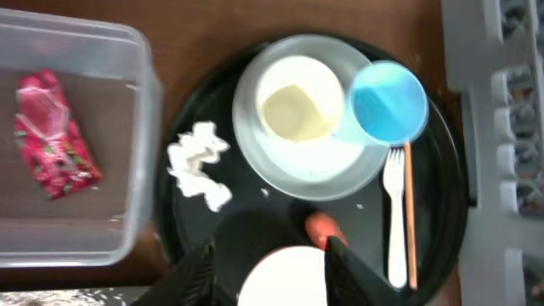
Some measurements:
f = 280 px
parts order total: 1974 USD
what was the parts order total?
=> The parts order total was 1974 USD.
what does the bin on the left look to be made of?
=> It looks like clear plastic.
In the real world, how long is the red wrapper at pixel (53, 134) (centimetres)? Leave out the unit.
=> 12.6
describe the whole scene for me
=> A round black tray on a brown surface holds a grey bowl, a blue cup, a fork and some crumpled white material. A clear container with a shiny packet is on the left, and part of a grey rack-like object is on the right. Dark gripper fingers show at the bottom edge.
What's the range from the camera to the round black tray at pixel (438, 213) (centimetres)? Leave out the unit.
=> 34.5
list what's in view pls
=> A clear bin with a pink-red packet, a black round tray, a grey bowl, a cream cup-like item, a blue cup, a fork, a thin orange-brown stick, a crumpled white piece, a small red item, a white round item and part of a grey rack.
